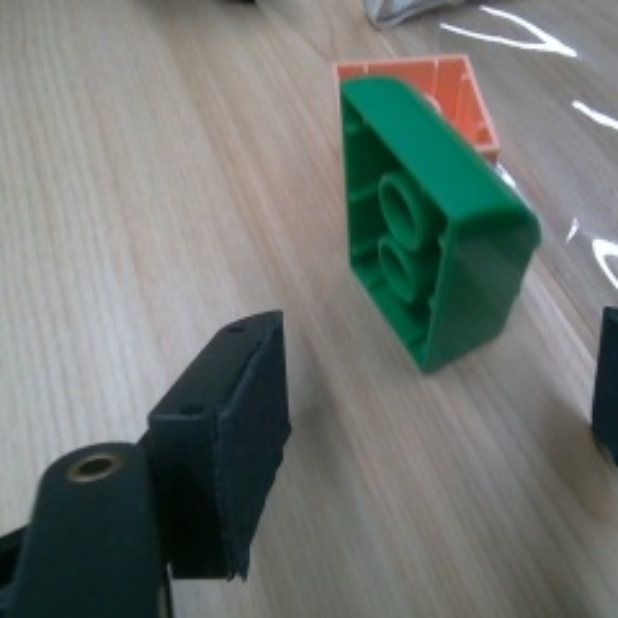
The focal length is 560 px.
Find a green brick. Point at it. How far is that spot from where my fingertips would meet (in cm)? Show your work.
Where the fingertips would meet: at (440, 352), depth ≈ 11.2 cm
Green brick: at (421, 276), depth ≈ 9.4 cm
Forward = object depth − fingertip depth = 9.4 − 11.2 = -1.8 cm
Right of the fingertips ≈ -0.5 cm
Down from the fingertips ≈ -1.4 cm
Distance = √(forward² + right² + down²) = √((-1.8)² + (-0.5)² + (-1.4)²) = 2.3 cm
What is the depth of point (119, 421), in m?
0.106
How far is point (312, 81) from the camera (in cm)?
15.8
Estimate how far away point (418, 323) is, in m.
0.109
